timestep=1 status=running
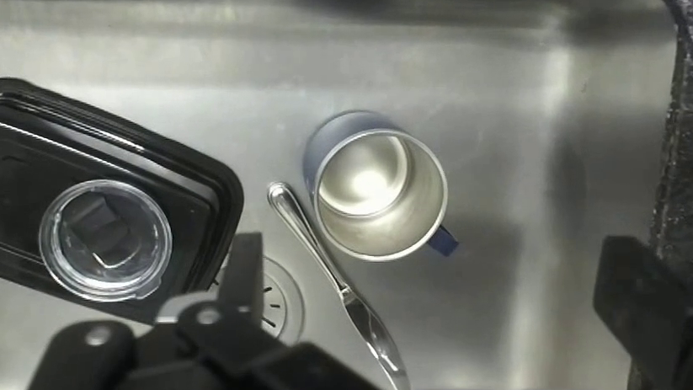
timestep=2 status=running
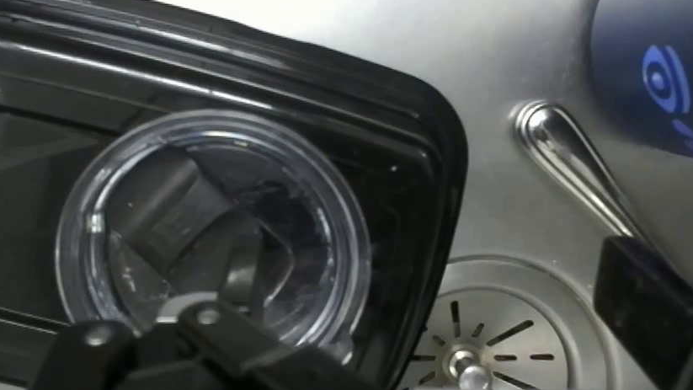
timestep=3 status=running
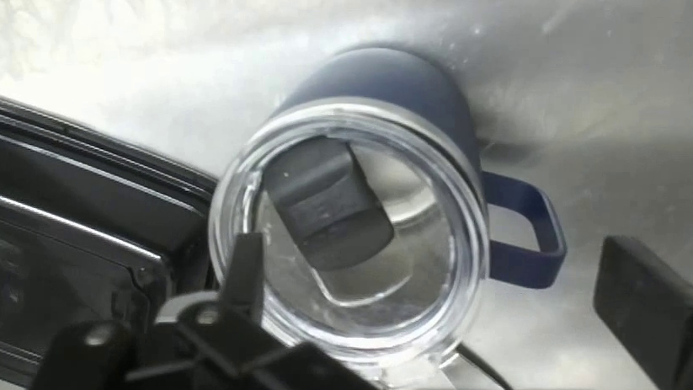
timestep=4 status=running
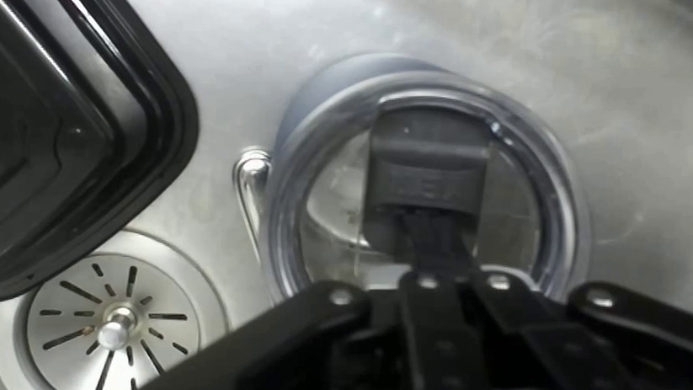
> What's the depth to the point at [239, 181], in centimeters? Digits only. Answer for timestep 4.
26.4
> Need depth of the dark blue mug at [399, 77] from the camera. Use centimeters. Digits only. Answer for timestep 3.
22.6
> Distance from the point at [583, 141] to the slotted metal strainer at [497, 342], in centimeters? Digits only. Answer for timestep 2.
8.7
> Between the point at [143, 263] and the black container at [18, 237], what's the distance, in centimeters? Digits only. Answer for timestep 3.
6.1
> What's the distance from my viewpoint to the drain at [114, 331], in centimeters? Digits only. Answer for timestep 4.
27.8
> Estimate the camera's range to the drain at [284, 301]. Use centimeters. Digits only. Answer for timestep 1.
51.6
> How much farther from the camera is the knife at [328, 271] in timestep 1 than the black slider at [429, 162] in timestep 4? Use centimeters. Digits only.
34.1
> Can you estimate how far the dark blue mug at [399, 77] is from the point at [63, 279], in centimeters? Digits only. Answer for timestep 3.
18.4
